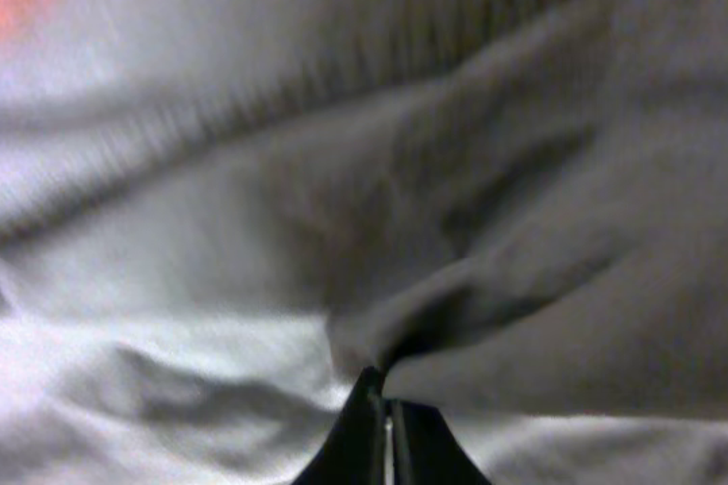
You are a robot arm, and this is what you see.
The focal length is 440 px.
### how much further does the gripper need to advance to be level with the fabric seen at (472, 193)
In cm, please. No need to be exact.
5cm

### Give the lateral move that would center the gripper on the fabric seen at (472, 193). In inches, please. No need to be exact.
1in to the right

